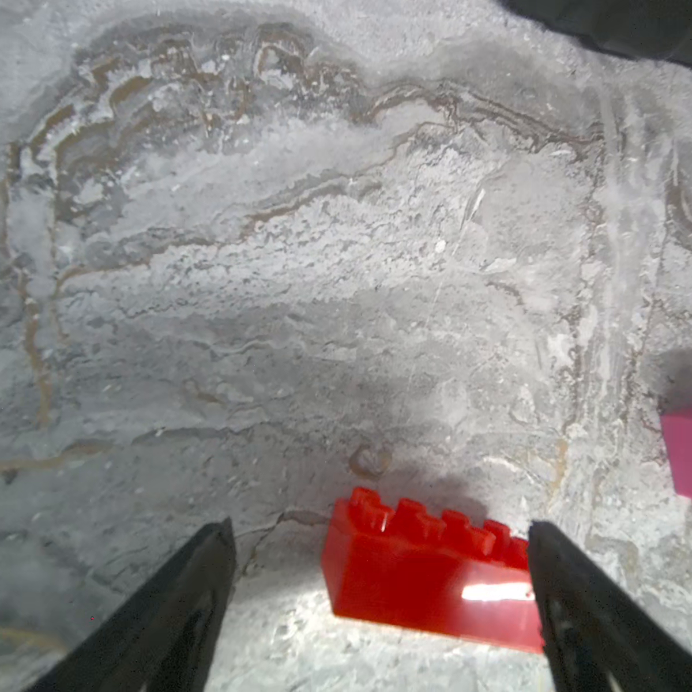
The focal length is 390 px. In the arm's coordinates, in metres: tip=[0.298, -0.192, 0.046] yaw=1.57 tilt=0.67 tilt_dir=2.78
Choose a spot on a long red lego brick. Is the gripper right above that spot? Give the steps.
Long red lego brick: pixel (427, 574)
Where the gripper would land: (376, 539)
Error right in the image ≈ 0.014 m
Error up in the image ≈ -0.009 m
Image right, in the arm's axes = (cos(yaw), sin(yaw)) = (cos(1.57), sin(1.57)) = (0.001, 1.000)
Image up, in the arm's axes = (-sin(yaw), cos(yaw)) = (-1.000, 0.001)
Move = error right × image right + error up × image up = 0.014 × (0.001, 1.000) + (-0.009) × (-1.000, 0.001) = (0.009, 0.014) m
Goal = tip + move = (0.298, -0.192) + (0.009, 0.014) = (0.307, -0.178) m
Distance to move = √(0.009² + 0.014²) = 0.017 m
Lined up (within 0.02 m)? 0.017 < 0.02, so yes
